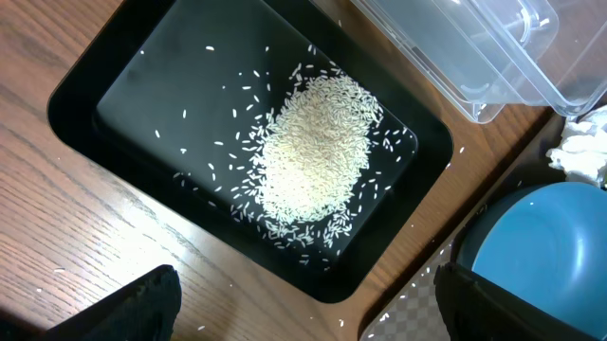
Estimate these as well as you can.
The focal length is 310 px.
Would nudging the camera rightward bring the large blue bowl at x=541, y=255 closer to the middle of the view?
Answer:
yes
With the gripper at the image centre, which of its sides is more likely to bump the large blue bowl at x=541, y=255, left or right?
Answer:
right
